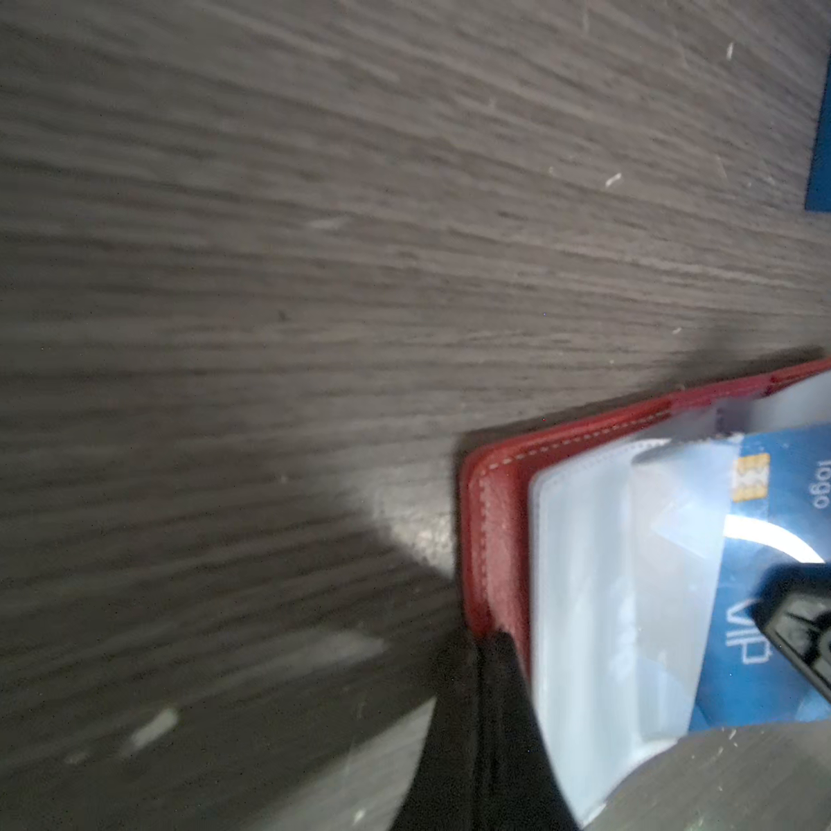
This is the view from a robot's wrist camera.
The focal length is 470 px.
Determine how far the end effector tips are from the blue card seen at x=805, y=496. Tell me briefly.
Estimated at 8.2 cm.
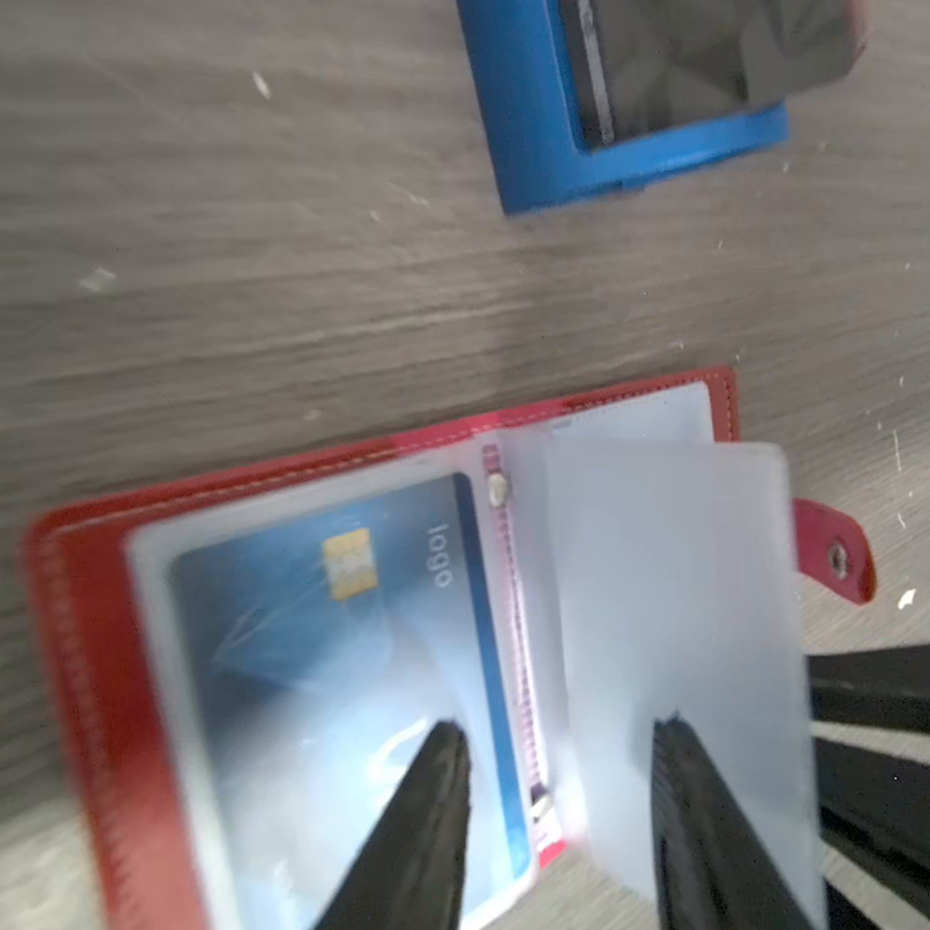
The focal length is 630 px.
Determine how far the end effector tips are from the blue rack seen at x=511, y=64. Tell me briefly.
Estimated at 12.1 cm.
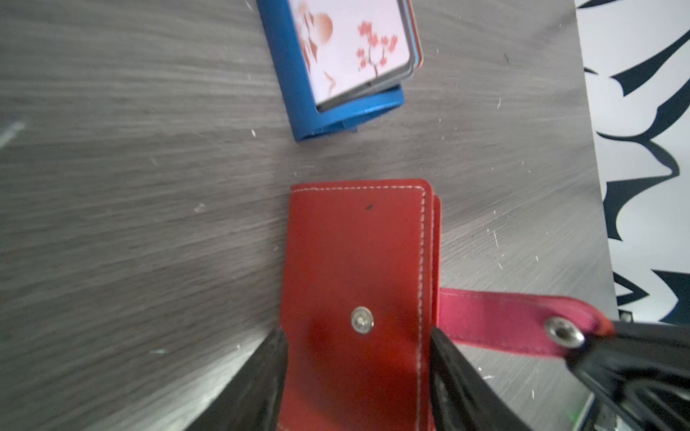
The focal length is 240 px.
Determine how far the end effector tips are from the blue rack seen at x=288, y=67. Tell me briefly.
Estimated at 12.6 cm.
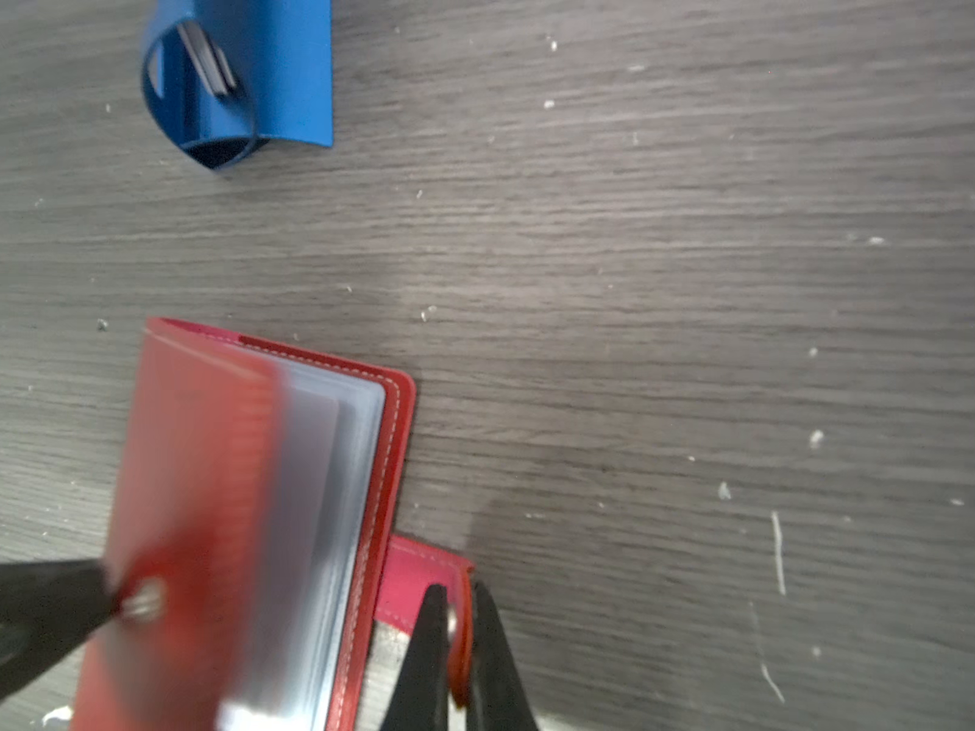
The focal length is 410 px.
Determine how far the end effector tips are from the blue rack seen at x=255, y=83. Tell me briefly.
Estimated at 13.4 cm.
